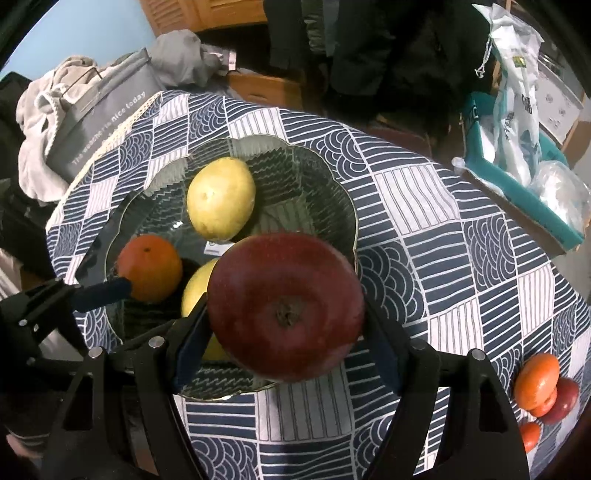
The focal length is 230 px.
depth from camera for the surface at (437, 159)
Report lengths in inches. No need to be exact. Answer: The camera is 18 inches from the surface at (437, 159).
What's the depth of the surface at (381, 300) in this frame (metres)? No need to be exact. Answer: 0.16 metres or so.
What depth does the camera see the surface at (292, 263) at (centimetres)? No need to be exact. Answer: It's roughly 8 centimetres from the lens.
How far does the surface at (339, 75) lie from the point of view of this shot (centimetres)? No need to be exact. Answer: Estimated at 35 centimetres.
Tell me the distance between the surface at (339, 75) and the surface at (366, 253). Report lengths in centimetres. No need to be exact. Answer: Roughly 37 centimetres.
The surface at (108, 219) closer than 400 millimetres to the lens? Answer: Yes.
